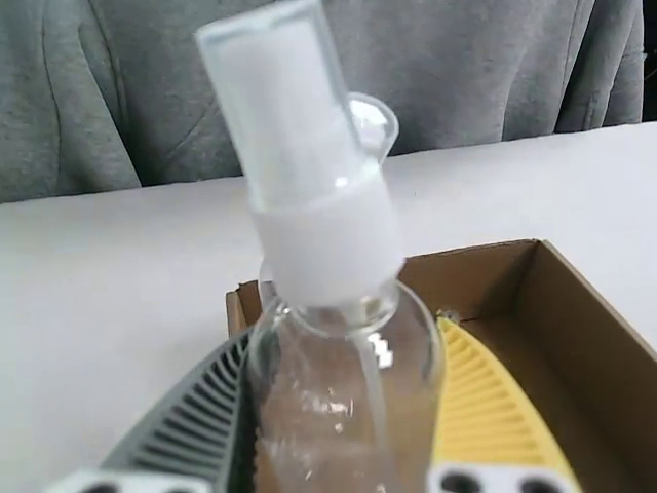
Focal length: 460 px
Question: what depth is the surface at <544, 69> at
(Unit: mm) Leave out the unit.
Answer: 414

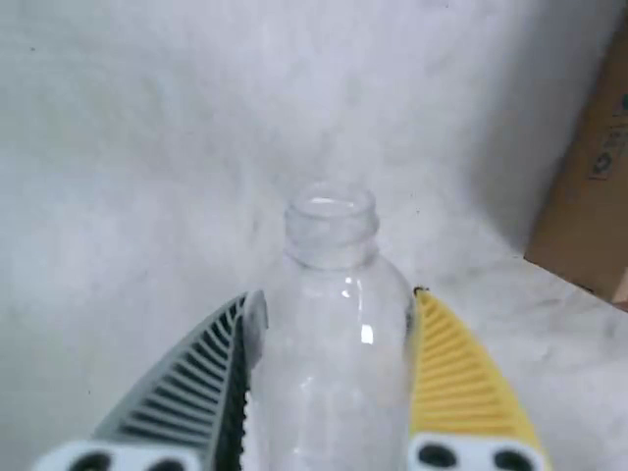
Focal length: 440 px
Question: what depth is the surface at <344, 81> at
(Unit: mm) Leave out the unit.
Answer: 170

